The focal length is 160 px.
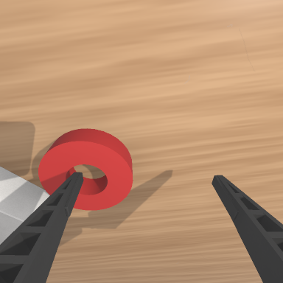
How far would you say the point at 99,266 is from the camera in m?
0.233

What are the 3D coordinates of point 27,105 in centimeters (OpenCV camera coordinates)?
(-8.0, -2.5, 10.9)

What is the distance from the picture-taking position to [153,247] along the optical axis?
216 millimetres

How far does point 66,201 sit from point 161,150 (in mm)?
80

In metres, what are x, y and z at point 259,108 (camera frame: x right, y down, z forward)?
(0.086, -0.024, 0.124)

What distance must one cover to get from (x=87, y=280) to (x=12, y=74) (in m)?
0.307

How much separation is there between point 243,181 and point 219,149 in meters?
0.051

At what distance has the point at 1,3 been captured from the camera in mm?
82

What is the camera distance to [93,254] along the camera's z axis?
0.216 m

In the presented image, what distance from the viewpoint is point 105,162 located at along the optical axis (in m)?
0.116

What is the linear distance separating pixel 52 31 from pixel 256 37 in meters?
0.120

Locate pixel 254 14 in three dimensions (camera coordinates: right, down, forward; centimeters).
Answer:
(6.3, -7.1, 9.5)

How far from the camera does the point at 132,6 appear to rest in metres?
0.088

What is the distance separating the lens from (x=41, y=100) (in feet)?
0.355

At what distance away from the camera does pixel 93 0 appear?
85mm

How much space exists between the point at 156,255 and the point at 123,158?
0.185m

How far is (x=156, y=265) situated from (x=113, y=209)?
13.9 centimetres

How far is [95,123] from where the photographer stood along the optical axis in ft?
0.394
